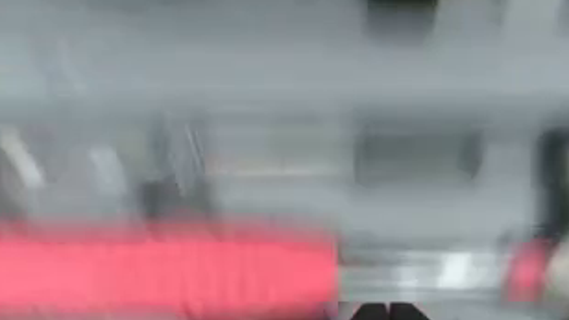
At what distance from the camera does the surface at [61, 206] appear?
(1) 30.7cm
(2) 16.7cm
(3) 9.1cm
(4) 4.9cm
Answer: (2) 16.7cm
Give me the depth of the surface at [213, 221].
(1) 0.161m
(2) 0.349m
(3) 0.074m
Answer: (1) 0.161m
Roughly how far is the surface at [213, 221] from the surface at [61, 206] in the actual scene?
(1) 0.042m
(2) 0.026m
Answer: (1) 0.042m
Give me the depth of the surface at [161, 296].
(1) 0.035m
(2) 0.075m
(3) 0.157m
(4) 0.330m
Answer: (3) 0.157m
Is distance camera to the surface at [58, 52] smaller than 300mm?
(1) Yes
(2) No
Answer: (1) Yes
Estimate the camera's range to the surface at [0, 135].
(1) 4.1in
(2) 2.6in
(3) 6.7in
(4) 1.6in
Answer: (3) 6.7in
